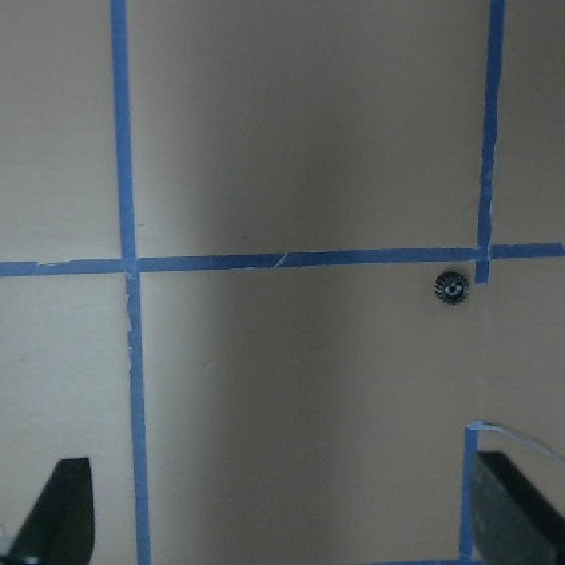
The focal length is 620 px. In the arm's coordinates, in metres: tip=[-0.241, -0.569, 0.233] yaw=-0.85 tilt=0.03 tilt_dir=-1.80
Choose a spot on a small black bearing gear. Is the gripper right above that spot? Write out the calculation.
Small black bearing gear: pixel (452, 285)
Where the gripper would land: (241, 275)
Offset right in the image ≈ 0.144 m
Offset up in the image ≈ -0.008 m
Image right, in the arm's axes = (cos(yaw), sin(yaw)) = (cos(-0.85), sin(-0.85)) = (0.660, -0.751)
Image up, in the arm's axes = (-sin(yaw), cos(yaw)) = (0.751, 0.660)
Move = offset right × image right + offset up × image up = 0.144 × (0.660, -0.751) + (-0.008) × (0.751, 0.660) = (0.089, -0.113) m
New position = tip + move = (-0.241, -0.569) + (0.089, -0.113) = (-0.152, -0.682) m
Distance to move = √(0.089² + (-0.113)²) = 0.144 m
Lined up (within 0.02 m)? 0.144 ≥ 0.02, so no
